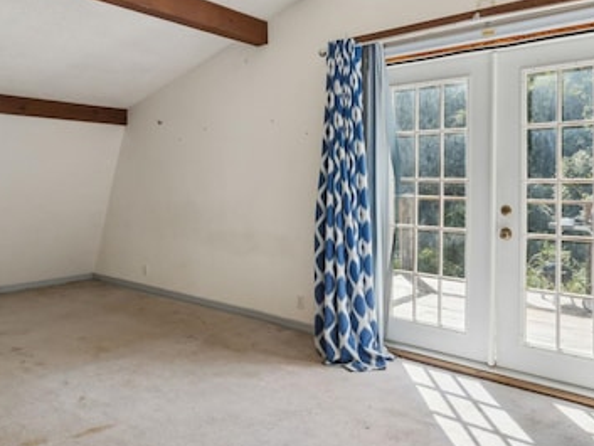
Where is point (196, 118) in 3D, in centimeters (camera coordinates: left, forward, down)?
(96, 486, -101)

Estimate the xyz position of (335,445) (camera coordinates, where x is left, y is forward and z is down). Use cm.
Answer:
(-18, 244, 101)

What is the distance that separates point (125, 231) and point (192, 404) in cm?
335

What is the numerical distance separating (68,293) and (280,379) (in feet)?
10.7

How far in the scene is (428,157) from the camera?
11.2ft

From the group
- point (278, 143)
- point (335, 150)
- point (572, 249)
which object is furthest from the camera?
point (278, 143)

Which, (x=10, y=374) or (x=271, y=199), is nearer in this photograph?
(x=10, y=374)

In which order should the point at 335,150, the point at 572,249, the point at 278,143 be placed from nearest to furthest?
the point at 572,249 < the point at 335,150 < the point at 278,143

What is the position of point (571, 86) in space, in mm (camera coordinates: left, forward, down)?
(-1553, 2813, -776)

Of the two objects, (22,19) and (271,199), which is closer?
(22,19)

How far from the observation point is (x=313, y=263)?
398 centimetres

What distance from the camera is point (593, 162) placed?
277 cm

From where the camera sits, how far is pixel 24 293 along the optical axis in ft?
18.1

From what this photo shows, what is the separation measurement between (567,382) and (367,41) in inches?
96.1

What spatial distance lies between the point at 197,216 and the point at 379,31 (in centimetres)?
247

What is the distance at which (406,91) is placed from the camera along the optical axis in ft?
11.5

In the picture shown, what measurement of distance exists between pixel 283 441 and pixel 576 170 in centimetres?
212

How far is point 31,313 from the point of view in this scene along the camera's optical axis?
4707mm

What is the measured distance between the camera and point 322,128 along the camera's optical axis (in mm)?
3828

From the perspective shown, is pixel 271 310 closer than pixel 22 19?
No

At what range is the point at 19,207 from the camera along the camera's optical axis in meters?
5.28

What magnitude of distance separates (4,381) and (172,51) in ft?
9.26

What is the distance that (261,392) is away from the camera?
3007 mm
